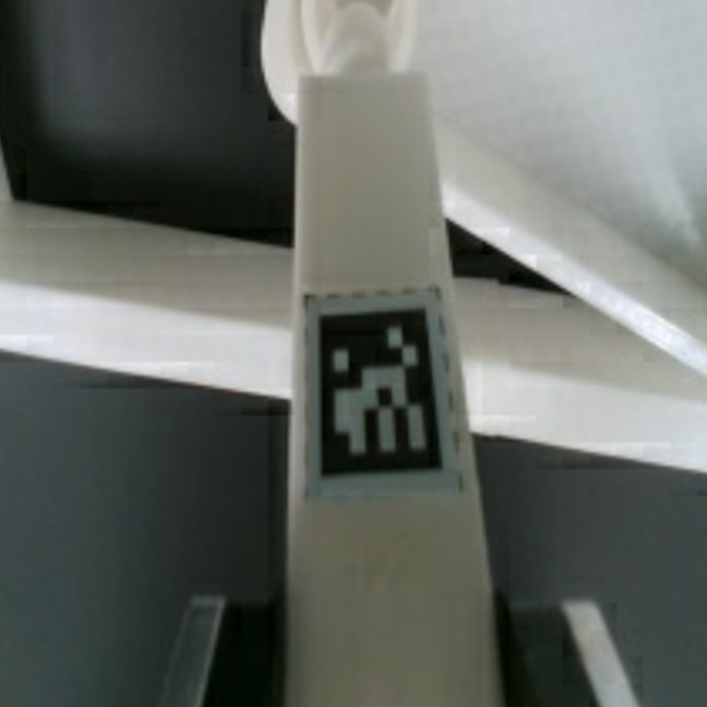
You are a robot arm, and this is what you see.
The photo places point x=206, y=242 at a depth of 215 mm.
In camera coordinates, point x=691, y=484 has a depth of 257 mm.
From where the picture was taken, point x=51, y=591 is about 324 mm away.
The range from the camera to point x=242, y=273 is 208 mm.
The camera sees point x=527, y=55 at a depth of 183 mm.
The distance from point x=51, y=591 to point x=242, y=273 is 207 mm.
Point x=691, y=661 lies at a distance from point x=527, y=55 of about 249 mm.
